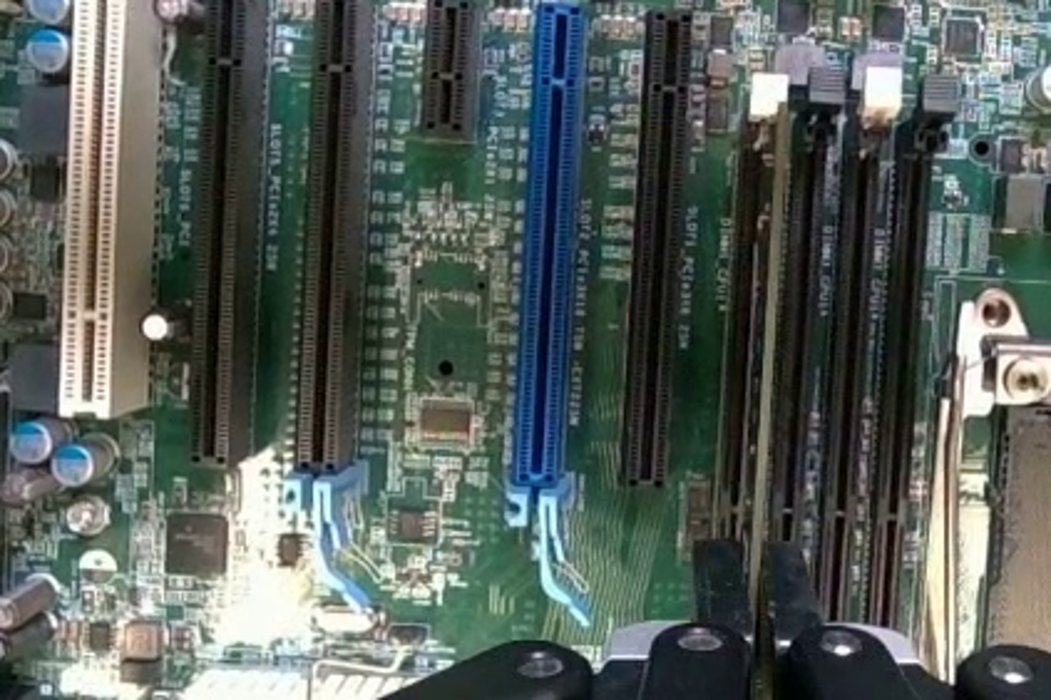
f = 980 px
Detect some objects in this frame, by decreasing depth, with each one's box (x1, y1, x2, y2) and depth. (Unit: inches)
black PCIe slot: [815, 127, 882, 621]; 7.5 in
black PCIe slot: [716, 122, 770, 541]; 7.4 in
black PCIe slot: [770, 112, 837, 541]; 7.4 in
black PCIe slot: [621, 12, 693, 487]; 7.2 in
black PCIe slot: [865, 119, 942, 626]; 7.1 in
blue PCIe slot: [507, 2, 586, 621]; 7.1 in

